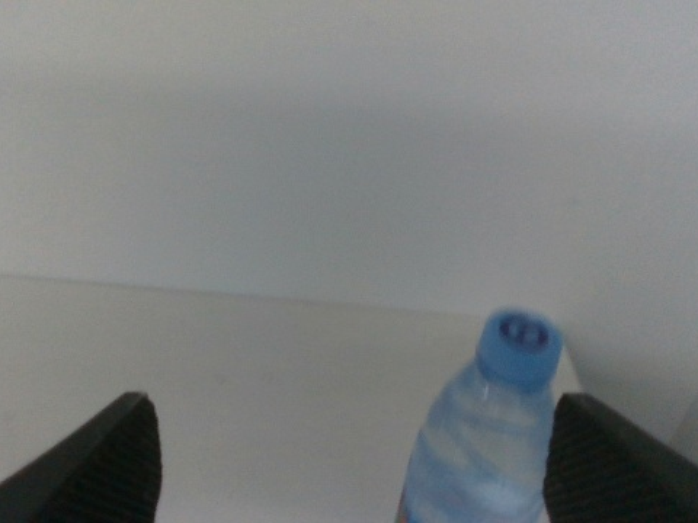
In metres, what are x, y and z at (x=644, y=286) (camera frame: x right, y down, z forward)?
(0.234, 0.020, 0.538)

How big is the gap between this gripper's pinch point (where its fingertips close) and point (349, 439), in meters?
0.314

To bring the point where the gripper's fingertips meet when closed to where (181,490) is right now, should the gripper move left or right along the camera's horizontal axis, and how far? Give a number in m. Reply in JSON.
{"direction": "left", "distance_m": 0.098}

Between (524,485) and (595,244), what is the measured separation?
260 mm

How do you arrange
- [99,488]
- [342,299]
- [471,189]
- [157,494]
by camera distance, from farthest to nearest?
[342,299]
[471,189]
[157,494]
[99,488]

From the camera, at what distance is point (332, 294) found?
54.1cm

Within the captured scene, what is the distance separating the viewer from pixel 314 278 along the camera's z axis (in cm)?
53.0

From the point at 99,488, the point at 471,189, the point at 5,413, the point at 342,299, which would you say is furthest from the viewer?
the point at 342,299

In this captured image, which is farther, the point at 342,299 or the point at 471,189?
the point at 342,299

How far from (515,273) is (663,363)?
16.8cm

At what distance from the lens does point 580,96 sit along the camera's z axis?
1.466 feet

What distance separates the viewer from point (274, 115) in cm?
45.0

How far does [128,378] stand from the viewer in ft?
1.465

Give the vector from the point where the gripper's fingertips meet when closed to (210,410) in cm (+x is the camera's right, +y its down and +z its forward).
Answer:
(-9.3, 6.6, 31.1)

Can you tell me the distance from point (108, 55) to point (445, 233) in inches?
10.64

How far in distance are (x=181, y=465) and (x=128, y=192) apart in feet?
0.677

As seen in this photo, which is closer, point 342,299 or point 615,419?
point 615,419

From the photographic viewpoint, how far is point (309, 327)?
0.514m

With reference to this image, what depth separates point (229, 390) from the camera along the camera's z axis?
0.448 metres

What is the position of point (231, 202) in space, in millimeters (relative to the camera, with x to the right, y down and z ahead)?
(-88, -44, 488)

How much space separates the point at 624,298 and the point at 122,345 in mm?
395

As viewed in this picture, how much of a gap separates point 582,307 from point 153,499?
49.1 centimetres

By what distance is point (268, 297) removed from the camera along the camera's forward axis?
540mm

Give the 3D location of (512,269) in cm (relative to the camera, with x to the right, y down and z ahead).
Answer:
(12.9, 0.6, 52.7)

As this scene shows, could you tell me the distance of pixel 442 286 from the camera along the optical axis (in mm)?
536

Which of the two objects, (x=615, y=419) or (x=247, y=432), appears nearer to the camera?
(x=615, y=419)

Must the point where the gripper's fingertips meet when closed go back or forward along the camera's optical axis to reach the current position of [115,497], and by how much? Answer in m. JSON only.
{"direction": "back", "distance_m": 0.022}
